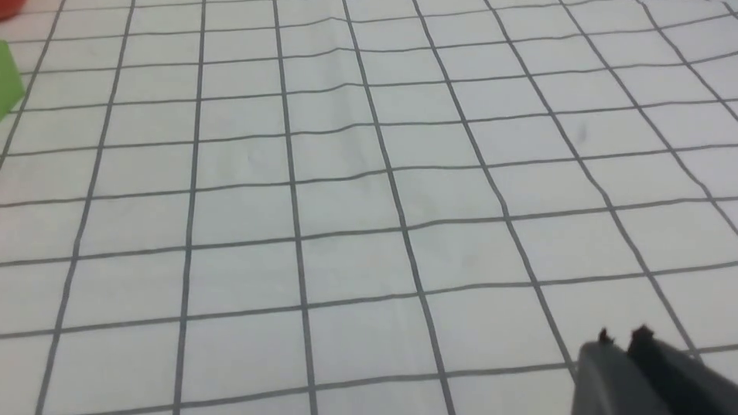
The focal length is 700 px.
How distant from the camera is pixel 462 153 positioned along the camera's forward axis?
0.36m

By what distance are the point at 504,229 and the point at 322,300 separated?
91mm

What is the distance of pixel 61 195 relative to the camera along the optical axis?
33.3 centimetres

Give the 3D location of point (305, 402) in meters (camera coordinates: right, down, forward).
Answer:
(-0.023, 0.070, 0.249)

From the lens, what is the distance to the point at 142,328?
0.896ft

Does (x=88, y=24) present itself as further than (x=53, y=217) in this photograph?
Yes

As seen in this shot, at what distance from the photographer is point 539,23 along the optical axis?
1.524 ft

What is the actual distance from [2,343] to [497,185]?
22.6 centimetres

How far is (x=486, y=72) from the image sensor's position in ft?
1.37

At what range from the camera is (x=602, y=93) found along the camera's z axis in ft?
1.32

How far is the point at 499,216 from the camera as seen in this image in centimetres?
32.4

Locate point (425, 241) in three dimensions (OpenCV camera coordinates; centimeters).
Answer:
(2.5, 1.5, 31.1)

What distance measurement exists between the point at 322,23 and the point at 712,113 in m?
0.24

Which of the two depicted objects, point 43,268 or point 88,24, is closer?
point 43,268

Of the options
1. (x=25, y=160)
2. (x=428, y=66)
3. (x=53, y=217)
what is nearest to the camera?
(x=53, y=217)

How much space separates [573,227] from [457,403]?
0.11m

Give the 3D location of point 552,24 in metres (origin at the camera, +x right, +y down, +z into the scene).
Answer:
(0.119, -0.118, 0.463)

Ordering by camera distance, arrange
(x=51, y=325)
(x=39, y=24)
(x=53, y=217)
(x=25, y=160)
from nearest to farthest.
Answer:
1. (x=51, y=325)
2. (x=53, y=217)
3. (x=25, y=160)
4. (x=39, y=24)

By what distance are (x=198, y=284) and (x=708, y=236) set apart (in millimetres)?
223

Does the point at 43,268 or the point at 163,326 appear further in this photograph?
the point at 43,268

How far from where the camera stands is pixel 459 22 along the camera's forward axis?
1.531 ft

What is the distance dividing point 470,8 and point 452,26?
31 mm

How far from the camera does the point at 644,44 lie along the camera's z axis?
17.46 inches
